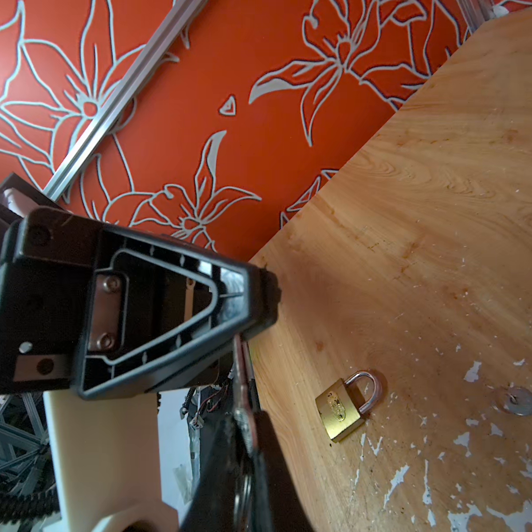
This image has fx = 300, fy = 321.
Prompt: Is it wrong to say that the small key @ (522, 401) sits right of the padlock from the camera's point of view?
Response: no

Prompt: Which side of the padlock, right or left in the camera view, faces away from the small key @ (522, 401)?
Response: left

